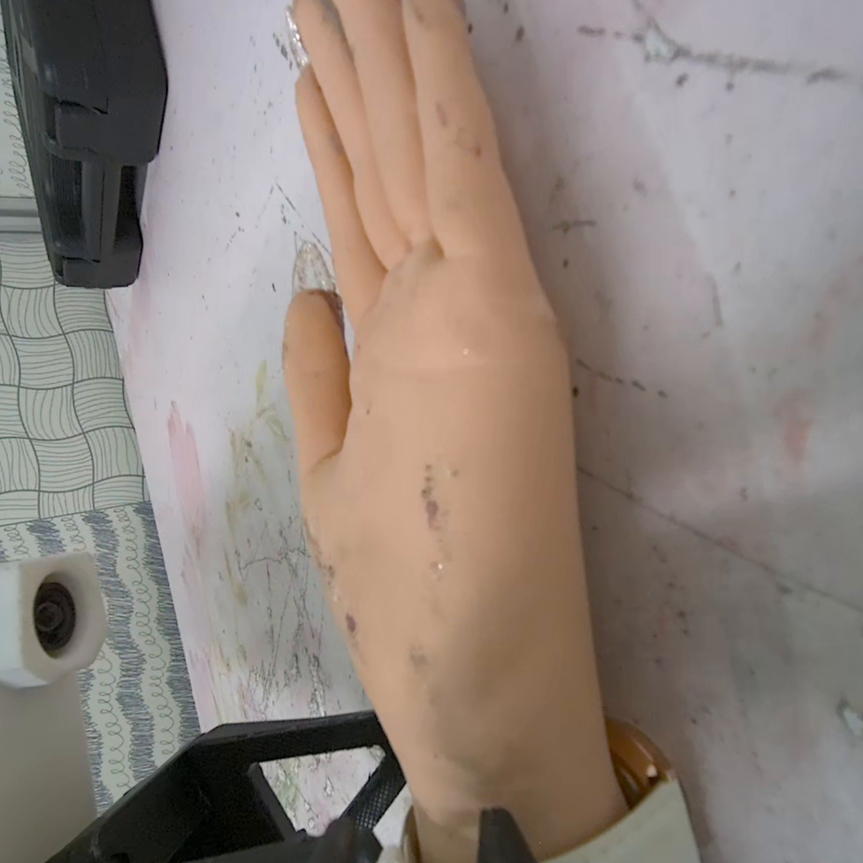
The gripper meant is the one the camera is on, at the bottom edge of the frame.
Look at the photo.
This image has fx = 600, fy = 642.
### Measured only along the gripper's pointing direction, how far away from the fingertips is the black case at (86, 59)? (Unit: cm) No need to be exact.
31 cm

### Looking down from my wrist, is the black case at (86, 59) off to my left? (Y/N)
Y

